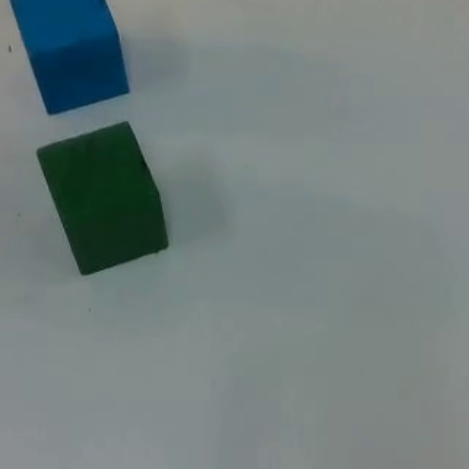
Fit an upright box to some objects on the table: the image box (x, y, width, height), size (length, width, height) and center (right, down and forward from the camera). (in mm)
green cube: [38, 123, 130, 152], [51, 48, 50], [-65, -14, 461] mm

